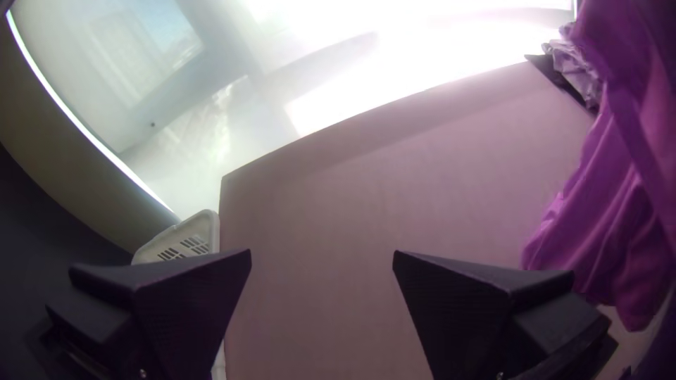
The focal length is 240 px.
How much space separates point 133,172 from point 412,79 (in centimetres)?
91.6

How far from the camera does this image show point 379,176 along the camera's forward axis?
395 millimetres

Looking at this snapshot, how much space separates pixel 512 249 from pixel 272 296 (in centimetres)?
35.4

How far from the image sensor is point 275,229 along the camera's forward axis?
411mm

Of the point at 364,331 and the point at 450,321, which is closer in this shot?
the point at 450,321

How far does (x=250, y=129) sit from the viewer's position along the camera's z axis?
62.1cm

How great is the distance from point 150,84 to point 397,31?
63.0 centimetres

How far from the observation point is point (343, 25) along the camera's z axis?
0.459 metres

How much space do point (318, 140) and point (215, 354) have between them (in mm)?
468

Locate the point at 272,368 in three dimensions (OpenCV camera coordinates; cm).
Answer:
(-6.7, 24.4, 27.2)

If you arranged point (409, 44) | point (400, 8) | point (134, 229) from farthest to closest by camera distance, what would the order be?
1. point (134, 229)
2. point (409, 44)
3. point (400, 8)

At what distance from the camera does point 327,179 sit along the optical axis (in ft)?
1.421

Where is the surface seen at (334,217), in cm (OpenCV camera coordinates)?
(2.1, 3.7, 38.2)

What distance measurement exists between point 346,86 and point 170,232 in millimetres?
577

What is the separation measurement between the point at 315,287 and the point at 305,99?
1.503 ft

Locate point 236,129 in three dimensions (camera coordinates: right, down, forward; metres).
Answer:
(-0.227, -0.176, 0.614)

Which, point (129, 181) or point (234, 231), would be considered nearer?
point (234, 231)

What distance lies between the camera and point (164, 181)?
0.691m

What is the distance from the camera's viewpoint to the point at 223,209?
49.3 cm

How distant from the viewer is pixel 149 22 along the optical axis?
33.8 centimetres

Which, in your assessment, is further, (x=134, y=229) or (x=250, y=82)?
(x=134, y=229)

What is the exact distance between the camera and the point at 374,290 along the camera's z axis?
0.966ft

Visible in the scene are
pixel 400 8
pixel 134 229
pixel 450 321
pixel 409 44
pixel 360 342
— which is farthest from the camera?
pixel 134 229
